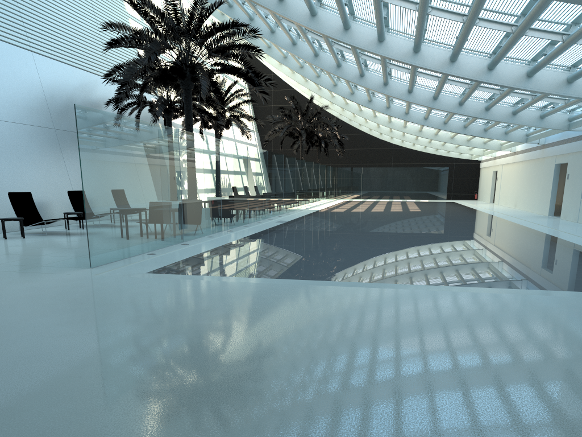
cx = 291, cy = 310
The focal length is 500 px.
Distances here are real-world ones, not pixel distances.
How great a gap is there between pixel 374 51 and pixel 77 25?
13305 mm

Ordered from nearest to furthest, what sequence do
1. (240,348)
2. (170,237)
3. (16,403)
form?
(16,403) < (240,348) < (170,237)

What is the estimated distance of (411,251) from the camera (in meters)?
11.1

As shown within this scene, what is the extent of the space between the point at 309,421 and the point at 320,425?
0.08 m

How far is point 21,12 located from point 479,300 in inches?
718

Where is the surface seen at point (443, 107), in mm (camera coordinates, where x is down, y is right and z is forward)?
(-7523, 5662, 18385)

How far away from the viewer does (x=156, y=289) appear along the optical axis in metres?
6.89

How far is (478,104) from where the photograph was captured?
714 inches

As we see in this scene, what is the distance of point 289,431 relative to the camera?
3.01 m

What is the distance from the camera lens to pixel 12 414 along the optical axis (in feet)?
10.5

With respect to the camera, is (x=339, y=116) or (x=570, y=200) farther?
(x=339, y=116)

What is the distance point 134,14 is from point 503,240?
2173 cm

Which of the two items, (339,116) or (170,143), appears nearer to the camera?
(170,143)

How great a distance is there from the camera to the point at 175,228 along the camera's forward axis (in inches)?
463

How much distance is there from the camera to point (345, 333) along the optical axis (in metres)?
4.94

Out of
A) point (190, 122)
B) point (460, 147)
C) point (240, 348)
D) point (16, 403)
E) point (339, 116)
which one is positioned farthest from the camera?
point (339, 116)

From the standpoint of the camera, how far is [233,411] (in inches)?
128

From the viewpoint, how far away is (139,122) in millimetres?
9868

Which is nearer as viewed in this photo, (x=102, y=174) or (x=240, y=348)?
(x=240, y=348)

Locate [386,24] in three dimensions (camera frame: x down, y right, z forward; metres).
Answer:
(-7.29, 2.43, 12.62)

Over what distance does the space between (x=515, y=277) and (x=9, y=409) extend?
295 inches

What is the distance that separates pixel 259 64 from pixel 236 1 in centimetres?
2793

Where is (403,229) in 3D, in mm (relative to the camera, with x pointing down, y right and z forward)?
(-2665, 3706, 16278)
